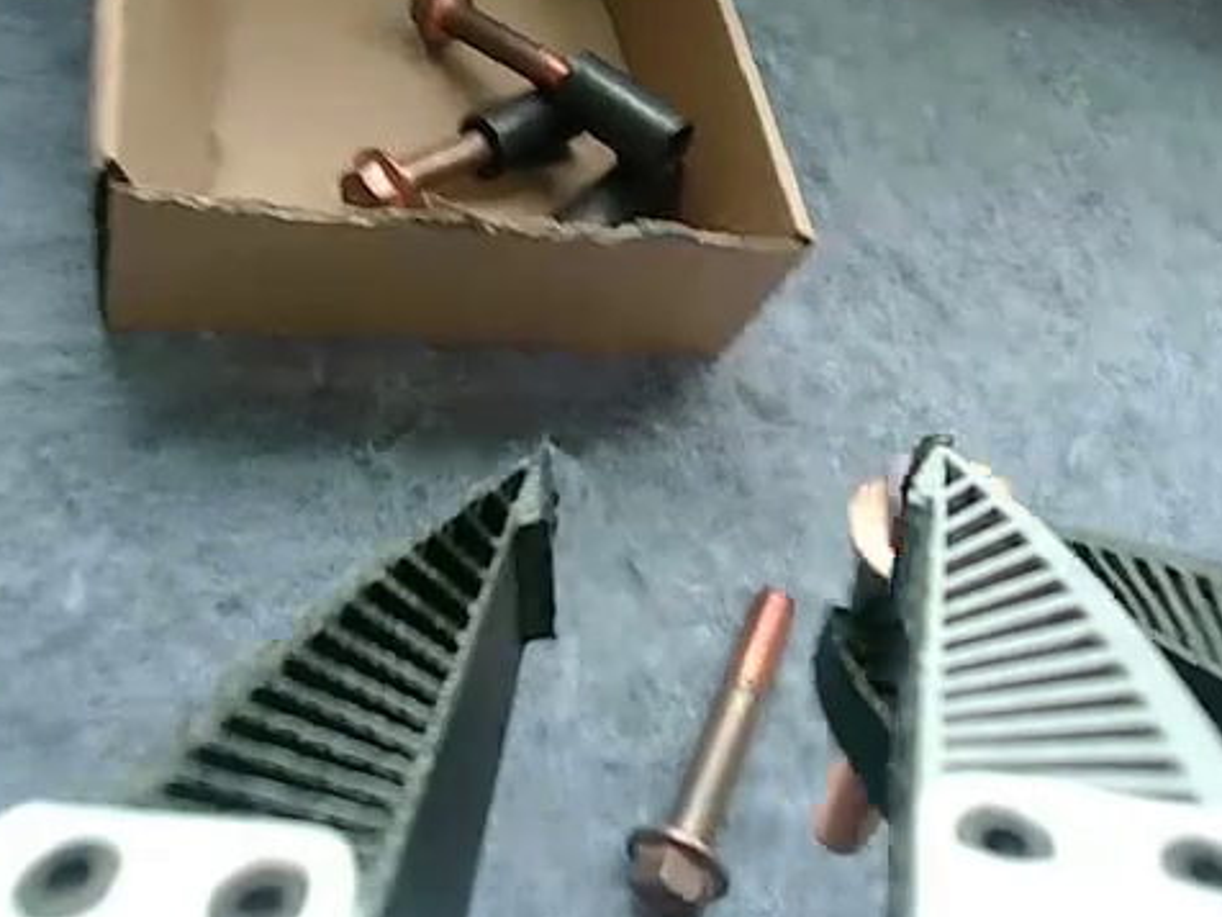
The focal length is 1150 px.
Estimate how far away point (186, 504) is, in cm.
23.2
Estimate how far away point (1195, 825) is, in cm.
7.3
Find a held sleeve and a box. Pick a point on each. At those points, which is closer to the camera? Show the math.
Held sleeve: pixel (851, 671), depth ≈ 13.8 cm
Box: pixel (442, 273), depth ≈ 24.8 cm
Comparison: 13.8 < 24.8
Closer: held sleeve
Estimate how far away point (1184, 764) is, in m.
0.079
